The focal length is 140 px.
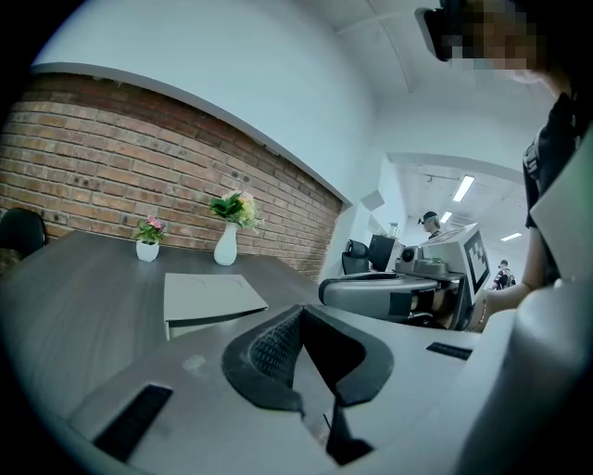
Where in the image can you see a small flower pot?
[147,250]

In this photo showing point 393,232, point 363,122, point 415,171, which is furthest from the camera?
point 415,171

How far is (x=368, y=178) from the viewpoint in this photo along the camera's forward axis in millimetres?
1294

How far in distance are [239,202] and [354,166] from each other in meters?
1.190

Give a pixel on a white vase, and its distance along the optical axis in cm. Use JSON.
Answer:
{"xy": [227, 250], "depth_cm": 58.4}

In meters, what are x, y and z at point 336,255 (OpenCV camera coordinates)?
(0.395, 0.185, 1.424)

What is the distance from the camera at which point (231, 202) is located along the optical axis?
539mm

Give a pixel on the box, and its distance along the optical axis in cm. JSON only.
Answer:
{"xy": [212, 300], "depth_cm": 28.1}

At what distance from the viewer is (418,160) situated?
3.716 feet

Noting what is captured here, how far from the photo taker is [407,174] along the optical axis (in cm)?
274.2

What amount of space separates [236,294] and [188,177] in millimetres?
583

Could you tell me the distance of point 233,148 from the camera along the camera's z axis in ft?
2.041

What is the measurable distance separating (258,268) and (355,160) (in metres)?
1.312

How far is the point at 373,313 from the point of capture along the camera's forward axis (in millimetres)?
101

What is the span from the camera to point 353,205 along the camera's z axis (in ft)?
4.552

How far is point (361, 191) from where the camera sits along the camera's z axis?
1.329 meters

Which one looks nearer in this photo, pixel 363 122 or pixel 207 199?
pixel 207 199

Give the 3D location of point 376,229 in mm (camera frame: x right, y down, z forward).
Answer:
(1262, -134, 2106)

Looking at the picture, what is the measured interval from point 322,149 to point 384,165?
858 mm

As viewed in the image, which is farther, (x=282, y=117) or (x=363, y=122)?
(x=363, y=122)
